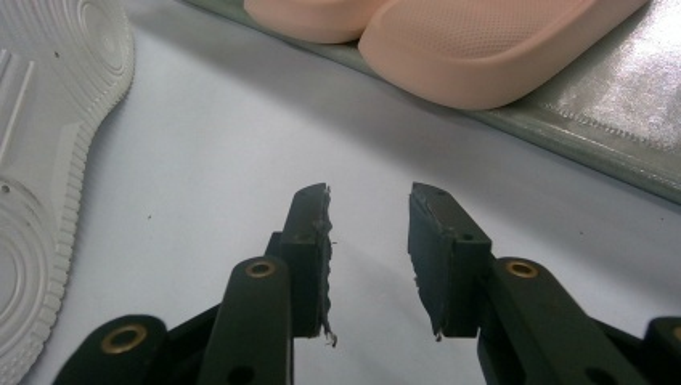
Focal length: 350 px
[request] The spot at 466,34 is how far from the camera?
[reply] 15.3 cm.
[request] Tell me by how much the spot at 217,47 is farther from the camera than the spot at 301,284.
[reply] 16.2 cm.
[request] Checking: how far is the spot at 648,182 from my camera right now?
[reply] 14.1 cm.
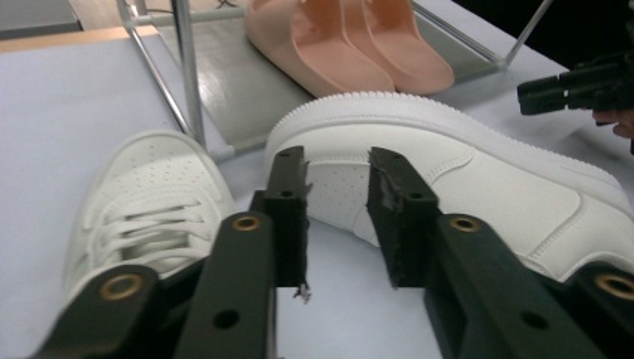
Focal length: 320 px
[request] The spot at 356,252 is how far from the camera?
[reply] 25.4 cm.
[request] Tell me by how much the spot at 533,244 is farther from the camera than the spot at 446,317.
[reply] 11.5 cm.
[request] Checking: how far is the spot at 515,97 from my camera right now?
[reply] 45.4 cm.
